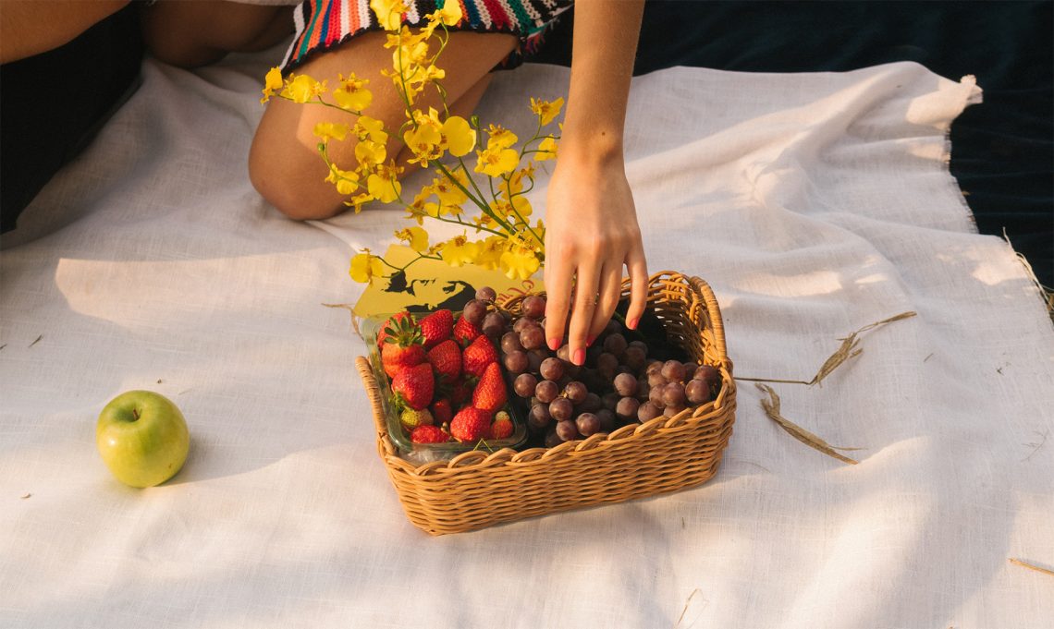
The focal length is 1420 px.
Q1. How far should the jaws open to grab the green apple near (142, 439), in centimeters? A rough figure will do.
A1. 7 centimeters

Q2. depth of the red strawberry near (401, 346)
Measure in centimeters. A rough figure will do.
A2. 109 centimeters

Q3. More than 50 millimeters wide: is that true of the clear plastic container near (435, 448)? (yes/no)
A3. yes

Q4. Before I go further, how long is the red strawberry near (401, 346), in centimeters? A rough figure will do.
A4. 5 centimeters

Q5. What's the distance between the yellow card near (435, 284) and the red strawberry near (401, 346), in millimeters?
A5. 233 millimeters

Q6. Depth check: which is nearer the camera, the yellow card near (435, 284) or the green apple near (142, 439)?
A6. the green apple

